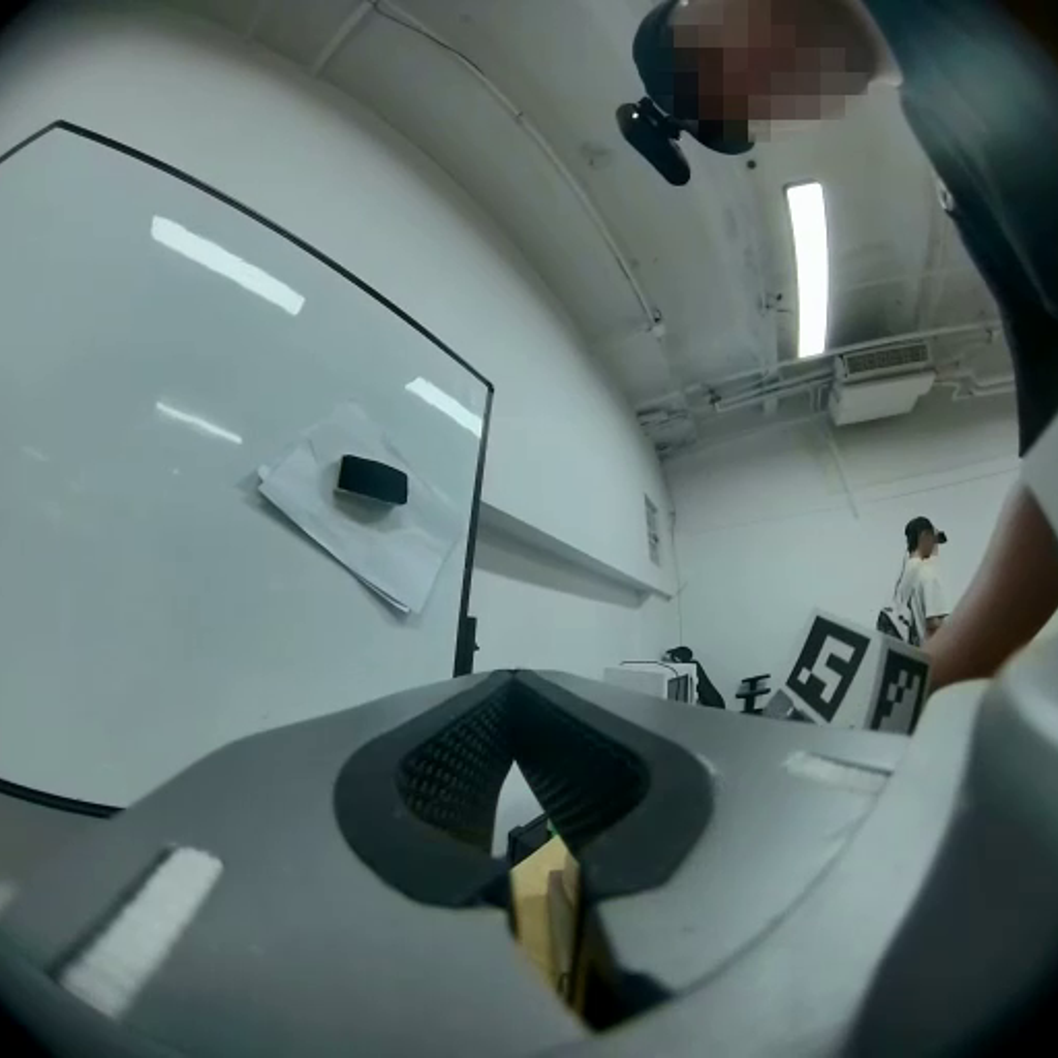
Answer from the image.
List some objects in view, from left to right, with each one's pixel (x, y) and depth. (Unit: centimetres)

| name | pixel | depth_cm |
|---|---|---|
| black whiteboard eraser | [360, 476] | 43.6 |
| white paper sheet | [399, 554] | 49.6 |
| ceiling light | [428, 391] | 60.3 |

